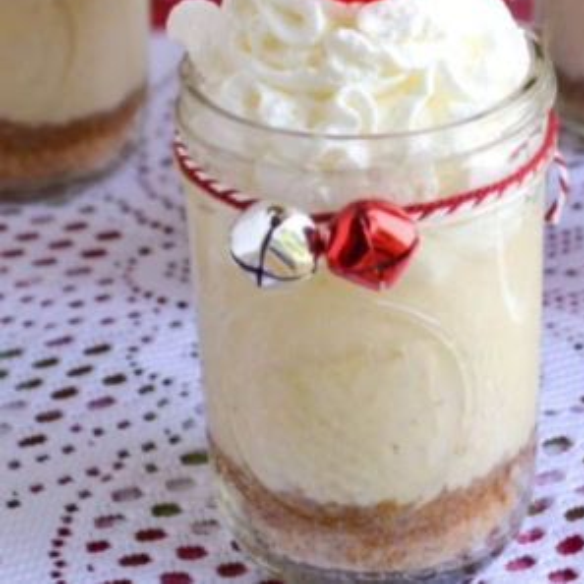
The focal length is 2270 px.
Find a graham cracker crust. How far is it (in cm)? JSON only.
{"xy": [380, 525], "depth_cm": 45.2}
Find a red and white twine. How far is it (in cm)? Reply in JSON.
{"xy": [411, 209], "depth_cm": 42.1}
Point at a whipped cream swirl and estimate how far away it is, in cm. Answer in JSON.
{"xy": [356, 46], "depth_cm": 42.7}
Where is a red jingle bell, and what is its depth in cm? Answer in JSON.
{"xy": [370, 242], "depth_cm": 41.2}
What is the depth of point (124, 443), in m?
0.52
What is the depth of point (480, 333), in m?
0.45
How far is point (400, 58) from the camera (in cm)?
42.7
